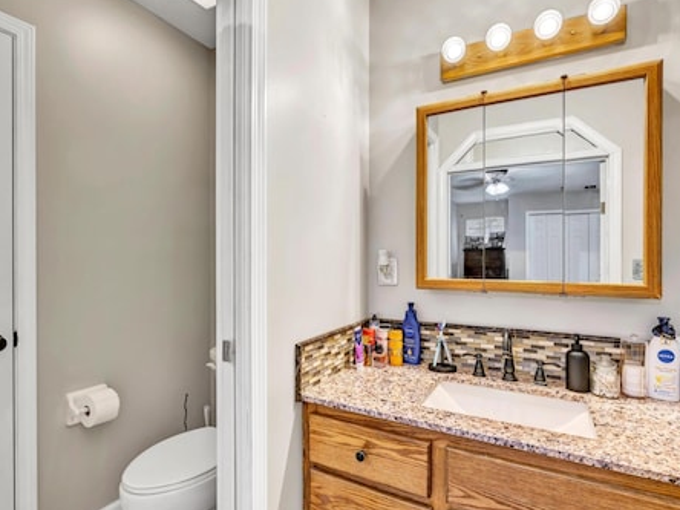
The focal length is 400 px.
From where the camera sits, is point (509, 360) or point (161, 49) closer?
point (509, 360)

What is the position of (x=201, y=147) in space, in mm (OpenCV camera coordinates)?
(-800, -616, 2299)

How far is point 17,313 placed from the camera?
4.92 ft

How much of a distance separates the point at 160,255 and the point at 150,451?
3.05 ft

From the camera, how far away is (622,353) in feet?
4.34

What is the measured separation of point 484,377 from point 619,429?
0.49 metres

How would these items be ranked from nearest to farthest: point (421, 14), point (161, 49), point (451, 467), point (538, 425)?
point (451, 467)
point (538, 425)
point (421, 14)
point (161, 49)

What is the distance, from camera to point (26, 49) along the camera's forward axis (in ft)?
5.02

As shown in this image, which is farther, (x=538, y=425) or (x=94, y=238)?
(x=94, y=238)

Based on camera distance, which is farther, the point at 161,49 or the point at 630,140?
the point at 161,49

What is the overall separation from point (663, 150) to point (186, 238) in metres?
2.13

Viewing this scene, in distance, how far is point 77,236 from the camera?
5.65 feet

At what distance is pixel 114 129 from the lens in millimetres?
1867

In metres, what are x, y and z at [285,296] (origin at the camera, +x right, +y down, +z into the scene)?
(-0.18, 0.13, 1.28)

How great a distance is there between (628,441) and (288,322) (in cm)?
95

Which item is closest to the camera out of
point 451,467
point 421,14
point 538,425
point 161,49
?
point 451,467

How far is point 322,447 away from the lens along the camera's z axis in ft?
4.15

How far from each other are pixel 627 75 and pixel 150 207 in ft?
6.77

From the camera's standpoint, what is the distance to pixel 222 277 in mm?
1207

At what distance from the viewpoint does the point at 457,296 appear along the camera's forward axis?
161 cm

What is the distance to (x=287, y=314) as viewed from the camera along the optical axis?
1286 mm

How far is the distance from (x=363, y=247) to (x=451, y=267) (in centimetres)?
39

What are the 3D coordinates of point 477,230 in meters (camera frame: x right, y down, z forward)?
(0.53, -0.09, 1.55)
